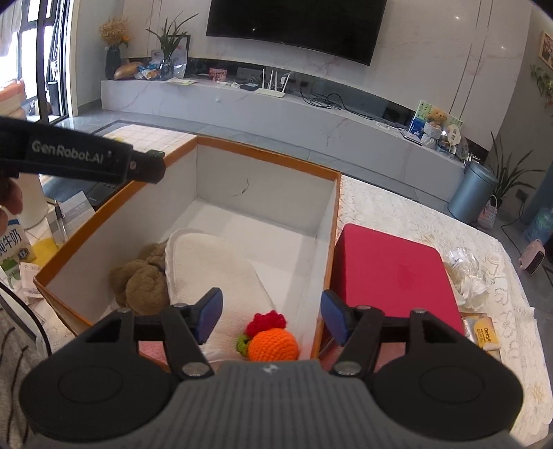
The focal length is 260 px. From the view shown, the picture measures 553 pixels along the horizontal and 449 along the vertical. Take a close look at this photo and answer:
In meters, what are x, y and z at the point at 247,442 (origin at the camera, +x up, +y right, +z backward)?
(-0.043, -0.005, -0.040)

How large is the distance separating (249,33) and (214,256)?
1778 millimetres

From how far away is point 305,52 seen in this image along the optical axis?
1.449 meters

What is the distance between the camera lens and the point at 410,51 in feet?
4.047

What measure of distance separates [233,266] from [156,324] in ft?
0.578

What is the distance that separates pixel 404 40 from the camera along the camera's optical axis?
119.5cm

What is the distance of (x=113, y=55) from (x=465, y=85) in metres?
2.839

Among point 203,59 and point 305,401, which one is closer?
point 305,401

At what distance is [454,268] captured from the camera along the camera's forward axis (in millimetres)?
349

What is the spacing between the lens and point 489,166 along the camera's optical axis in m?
1.483

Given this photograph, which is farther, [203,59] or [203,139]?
[203,59]

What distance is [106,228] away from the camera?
0.208 meters

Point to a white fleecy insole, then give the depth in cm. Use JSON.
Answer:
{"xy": [214, 266], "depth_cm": 23.9}

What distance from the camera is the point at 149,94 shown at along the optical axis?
1660 millimetres

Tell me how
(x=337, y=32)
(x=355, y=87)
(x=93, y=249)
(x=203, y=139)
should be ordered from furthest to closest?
(x=355, y=87) > (x=337, y=32) > (x=203, y=139) > (x=93, y=249)

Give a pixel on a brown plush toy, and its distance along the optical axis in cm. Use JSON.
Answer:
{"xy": [142, 280], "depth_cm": 20.9}

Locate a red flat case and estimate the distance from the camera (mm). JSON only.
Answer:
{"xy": [394, 273], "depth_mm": 193}

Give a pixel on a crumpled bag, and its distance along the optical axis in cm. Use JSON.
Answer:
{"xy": [467, 269], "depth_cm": 33.9}

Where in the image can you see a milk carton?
(12, 245)

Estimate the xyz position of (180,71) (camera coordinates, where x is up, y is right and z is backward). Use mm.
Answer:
(1275, -736, -1671)

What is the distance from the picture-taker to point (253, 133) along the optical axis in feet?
5.544

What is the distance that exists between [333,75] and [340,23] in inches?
15.63
